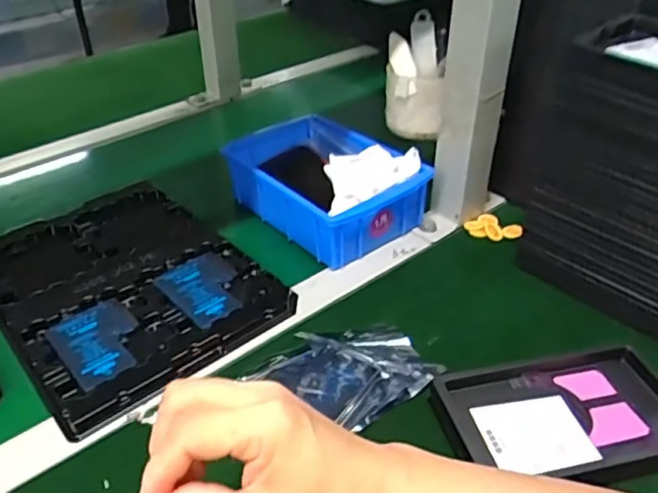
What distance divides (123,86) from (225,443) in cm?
87.1

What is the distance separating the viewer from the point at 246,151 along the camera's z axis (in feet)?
2.200

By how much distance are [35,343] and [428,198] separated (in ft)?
1.305

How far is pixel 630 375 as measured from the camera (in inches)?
18.04

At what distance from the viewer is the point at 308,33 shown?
128.2 centimetres

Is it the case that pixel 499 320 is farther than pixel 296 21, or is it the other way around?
pixel 296 21

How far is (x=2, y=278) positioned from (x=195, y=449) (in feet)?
1.296

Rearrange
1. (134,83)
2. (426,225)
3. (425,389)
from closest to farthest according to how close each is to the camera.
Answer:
1. (425,389)
2. (426,225)
3. (134,83)

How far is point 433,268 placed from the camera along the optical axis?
582mm

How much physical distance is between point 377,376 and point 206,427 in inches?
7.96

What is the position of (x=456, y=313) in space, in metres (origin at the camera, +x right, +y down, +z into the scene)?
(0.114, 0.060, 0.543)

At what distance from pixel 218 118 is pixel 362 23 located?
363 mm

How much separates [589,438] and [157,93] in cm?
88.5

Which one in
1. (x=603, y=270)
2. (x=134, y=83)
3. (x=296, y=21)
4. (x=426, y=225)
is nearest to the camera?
(x=603, y=270)

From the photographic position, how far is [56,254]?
59.0 centimetres

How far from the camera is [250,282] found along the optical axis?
548 mm

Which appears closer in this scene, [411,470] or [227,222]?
[411,470]

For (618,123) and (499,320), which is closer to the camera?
(618,123)

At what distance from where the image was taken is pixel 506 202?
67.4cm

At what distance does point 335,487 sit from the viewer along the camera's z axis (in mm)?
270

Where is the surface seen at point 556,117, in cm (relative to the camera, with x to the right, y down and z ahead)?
(18.5, -10.5, 49.4)

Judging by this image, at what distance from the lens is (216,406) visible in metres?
0.274

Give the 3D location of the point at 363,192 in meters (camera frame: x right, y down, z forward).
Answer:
(0.032, -0.052, 0.576)
